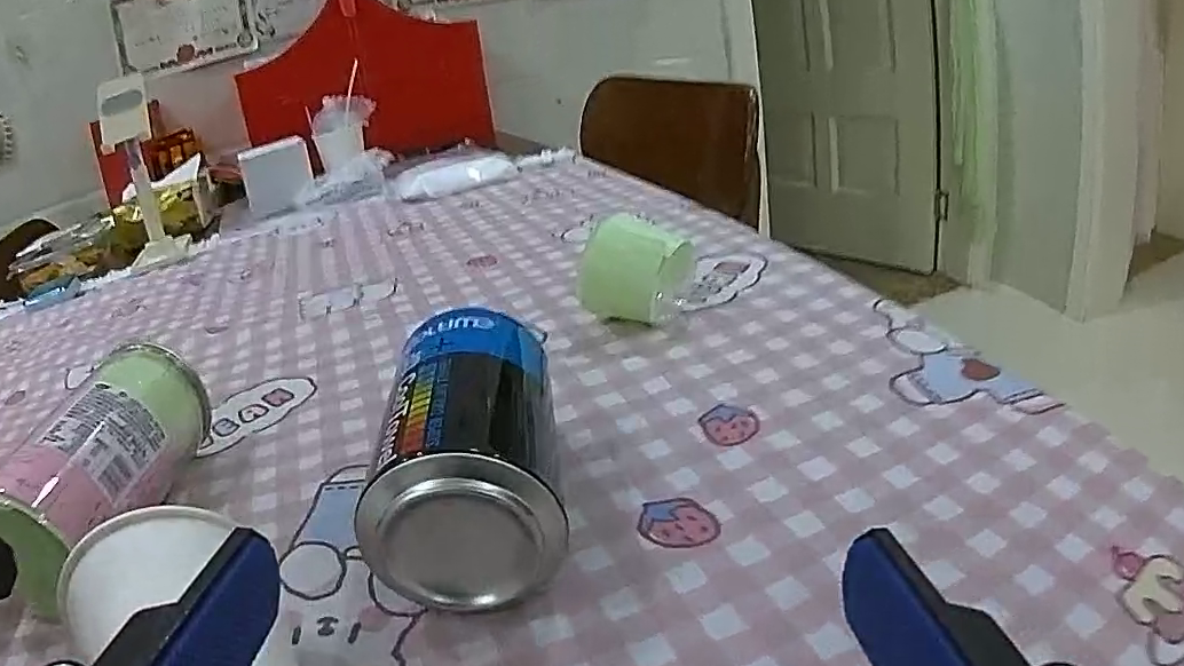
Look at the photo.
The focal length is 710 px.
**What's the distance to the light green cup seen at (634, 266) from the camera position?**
roughly 37.2 cm

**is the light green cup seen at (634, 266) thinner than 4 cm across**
no

